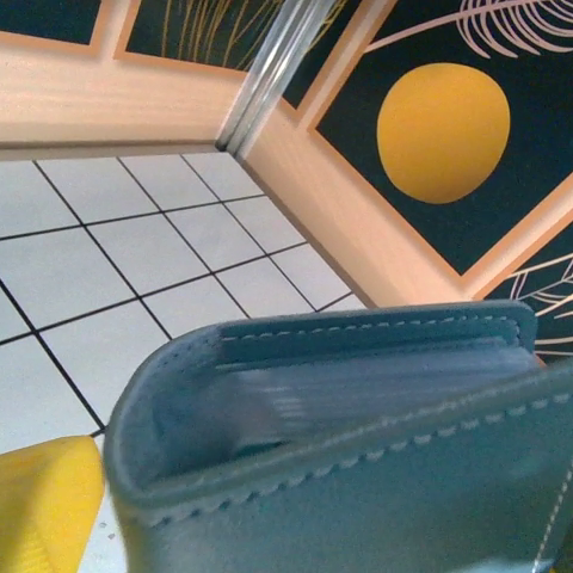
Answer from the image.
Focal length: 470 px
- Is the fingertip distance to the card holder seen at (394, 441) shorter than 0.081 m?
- Yes
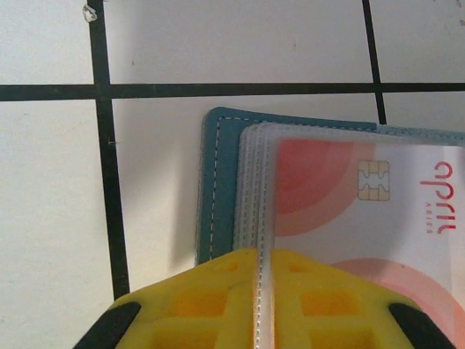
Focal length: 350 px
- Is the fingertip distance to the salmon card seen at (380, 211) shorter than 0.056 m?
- Yes
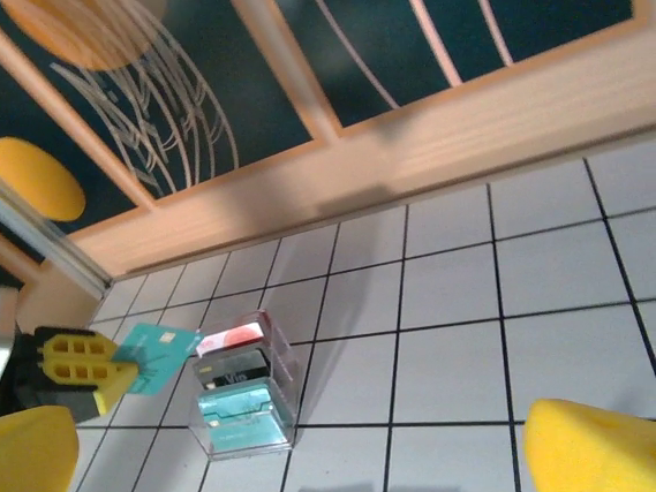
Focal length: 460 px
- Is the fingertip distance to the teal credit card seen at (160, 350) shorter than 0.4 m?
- Yes
